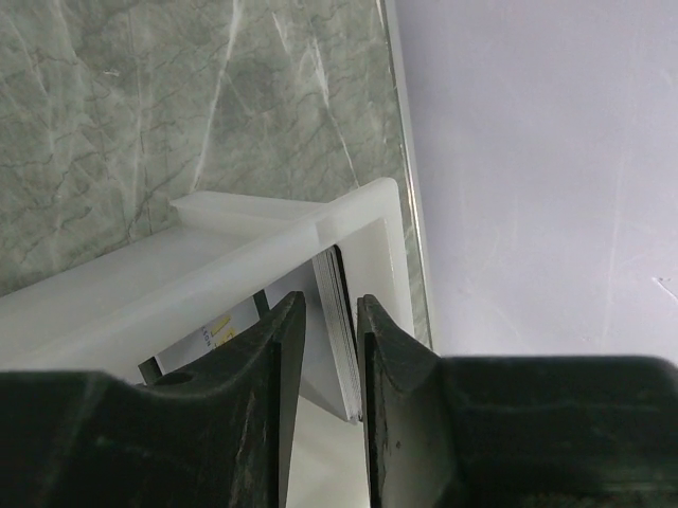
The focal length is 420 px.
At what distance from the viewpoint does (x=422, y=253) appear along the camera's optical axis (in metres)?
0.31

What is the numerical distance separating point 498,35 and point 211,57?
18.3cm

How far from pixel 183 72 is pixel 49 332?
105 millimetres

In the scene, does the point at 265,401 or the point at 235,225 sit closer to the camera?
the point at 265,401

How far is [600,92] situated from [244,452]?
26.4cm

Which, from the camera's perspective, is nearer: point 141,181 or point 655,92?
point 141,181

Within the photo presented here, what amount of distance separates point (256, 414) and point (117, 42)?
5.19 inches

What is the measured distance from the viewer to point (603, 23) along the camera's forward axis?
0.22m

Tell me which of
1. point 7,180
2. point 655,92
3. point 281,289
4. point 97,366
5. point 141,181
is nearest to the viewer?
point 97,366

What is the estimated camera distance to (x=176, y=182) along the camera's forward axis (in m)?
0.16

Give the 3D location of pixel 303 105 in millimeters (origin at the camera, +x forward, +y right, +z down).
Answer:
(202, -21, -71)

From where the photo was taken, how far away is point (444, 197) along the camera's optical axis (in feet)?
1.10

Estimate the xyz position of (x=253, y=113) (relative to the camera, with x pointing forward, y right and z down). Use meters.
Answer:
(0.182, -0.041, -0.060)

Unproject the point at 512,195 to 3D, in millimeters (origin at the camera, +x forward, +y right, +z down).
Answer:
(298, 119, -40)

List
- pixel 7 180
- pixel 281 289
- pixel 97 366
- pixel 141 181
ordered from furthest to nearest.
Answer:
pixel 281 289 → pixel 141 181 → pixel 7 180 → pixel 97 366

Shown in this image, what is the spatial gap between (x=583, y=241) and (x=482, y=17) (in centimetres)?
16.1

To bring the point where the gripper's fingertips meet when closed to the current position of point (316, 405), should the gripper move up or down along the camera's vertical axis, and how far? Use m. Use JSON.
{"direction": "down", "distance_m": 0.056}

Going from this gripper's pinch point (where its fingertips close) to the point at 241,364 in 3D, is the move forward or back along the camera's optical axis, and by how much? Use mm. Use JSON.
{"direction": "back", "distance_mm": 65}

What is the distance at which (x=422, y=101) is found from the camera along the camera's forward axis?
0.31 meters

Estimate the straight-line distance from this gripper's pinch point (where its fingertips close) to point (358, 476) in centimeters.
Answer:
7.5

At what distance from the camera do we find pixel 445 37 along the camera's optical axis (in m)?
0.28

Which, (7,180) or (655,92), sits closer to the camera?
(7,180)

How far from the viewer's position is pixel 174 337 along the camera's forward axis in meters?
0.09

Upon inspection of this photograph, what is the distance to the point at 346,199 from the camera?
0.403 ft

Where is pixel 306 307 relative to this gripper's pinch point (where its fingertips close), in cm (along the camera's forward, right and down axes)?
(1.9, -1.3, 0.6)

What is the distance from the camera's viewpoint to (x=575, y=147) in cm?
25.7

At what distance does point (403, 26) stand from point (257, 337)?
26.4cm
